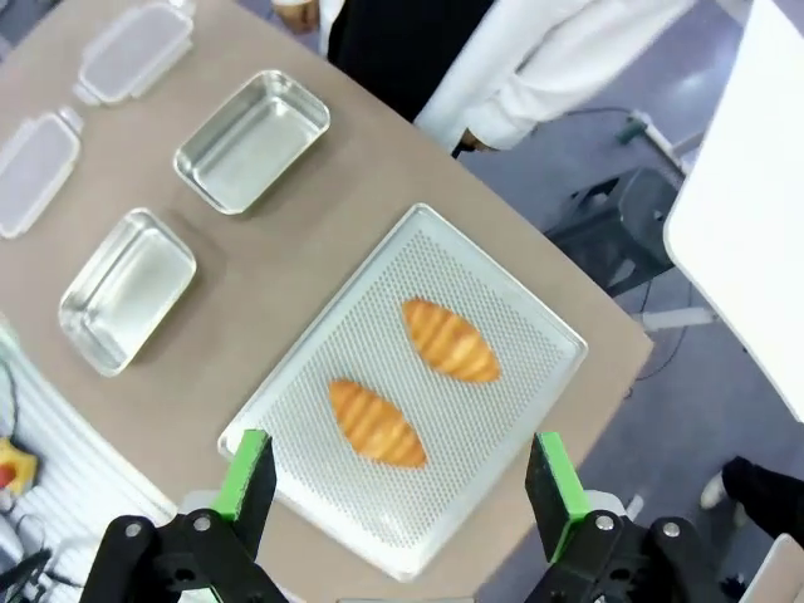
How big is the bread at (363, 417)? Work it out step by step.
Physical size ≈ 14.0 cm
Opposite edges: (330, 384), (413, 467)
Size in the image = √((413 - 330)² + (467 - 384)²) = 117 px
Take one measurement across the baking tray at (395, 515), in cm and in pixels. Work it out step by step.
Physical size ≈ 31.0 cm
Opposite edges: (315, 321), (501, 475)
Size in the image = √((501 - 315)² + (475 - 321)²) = 241 px
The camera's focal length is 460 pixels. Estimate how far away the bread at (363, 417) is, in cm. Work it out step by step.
Depth = focal length · physical size / size in the image = 460 · 14.0 / 117 = 55.0 cm
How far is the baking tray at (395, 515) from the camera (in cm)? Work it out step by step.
Depth = focal length · physical size / size in the image = 460 · 31.0 / 241 = 59.2 cm
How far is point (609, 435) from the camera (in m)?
1.535
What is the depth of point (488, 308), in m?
0.586
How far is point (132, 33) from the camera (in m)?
0.541
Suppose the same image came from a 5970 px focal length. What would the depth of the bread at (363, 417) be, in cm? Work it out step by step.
Depth = focal length · physical size / size in the image = 5970 · 14.0 / 117 = 714.4 cm
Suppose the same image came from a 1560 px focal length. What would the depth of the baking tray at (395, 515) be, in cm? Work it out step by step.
Depth = focal length · physical size / size in the image = 1560 · 31.0 / 241 = 200.7 cm
